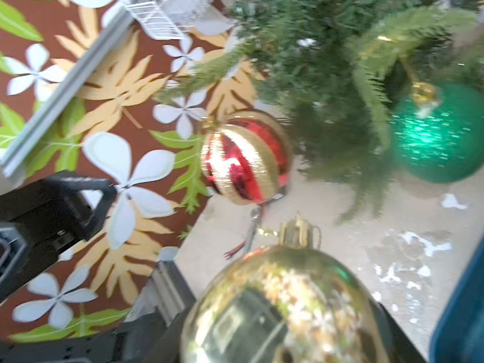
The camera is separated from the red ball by 8.2 inches.
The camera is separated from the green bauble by 6.0 inches.
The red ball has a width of 2.7 inches.
